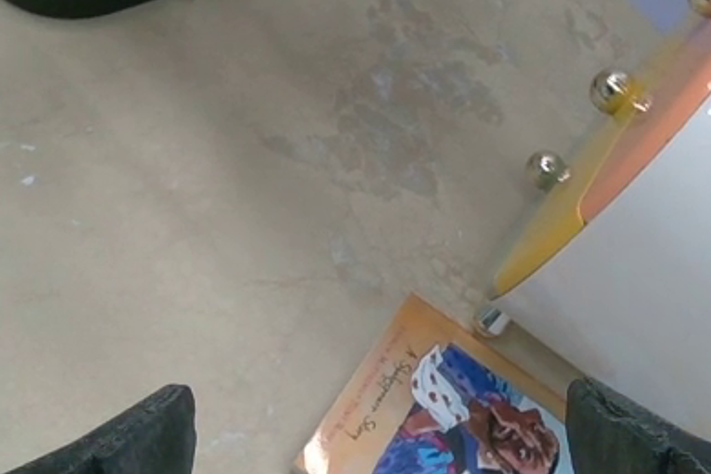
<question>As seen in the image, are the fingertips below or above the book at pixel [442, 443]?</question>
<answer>above</answer>
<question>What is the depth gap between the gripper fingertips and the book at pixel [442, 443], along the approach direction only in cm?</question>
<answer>12 centimeters</answer>
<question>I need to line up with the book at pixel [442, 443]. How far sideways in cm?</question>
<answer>4 centimeters right</answer>
